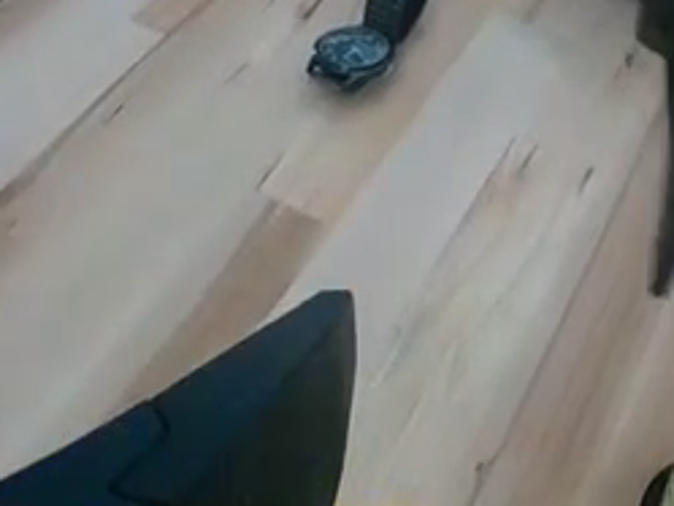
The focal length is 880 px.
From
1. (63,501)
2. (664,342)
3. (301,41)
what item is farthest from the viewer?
(301,41)

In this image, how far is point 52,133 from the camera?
401 mm

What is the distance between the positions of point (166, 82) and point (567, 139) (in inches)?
7.27

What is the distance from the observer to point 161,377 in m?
0.332

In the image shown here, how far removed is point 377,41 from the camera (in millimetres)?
397

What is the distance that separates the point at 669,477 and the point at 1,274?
25.8 centimetres

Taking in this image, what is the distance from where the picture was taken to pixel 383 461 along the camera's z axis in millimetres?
306

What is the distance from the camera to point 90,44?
432 millimetres

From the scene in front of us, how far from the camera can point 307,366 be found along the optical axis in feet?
0.281

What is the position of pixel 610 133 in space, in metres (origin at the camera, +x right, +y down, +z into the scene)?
(0.121, -0.053, 0.374)

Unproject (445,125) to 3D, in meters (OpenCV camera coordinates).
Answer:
(0.049, -0.057, 0.386)

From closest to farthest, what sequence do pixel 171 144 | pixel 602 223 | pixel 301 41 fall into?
1. pixel 602 223
2. pixel 171 144
3. pixel 301 41

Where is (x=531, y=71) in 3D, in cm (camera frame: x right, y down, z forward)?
(9.2, -8.5, 39.9)

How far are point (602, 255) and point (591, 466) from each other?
3.41 inches

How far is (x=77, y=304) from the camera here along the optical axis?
352 millimetres

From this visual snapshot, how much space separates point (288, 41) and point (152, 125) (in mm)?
76

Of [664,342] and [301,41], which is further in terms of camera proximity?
[301,41]

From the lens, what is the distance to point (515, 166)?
1.212 ft

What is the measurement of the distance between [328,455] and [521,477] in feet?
0.717

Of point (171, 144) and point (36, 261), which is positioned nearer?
point (36, 261)

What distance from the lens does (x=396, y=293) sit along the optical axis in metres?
0.341

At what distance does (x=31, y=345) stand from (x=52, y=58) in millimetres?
152
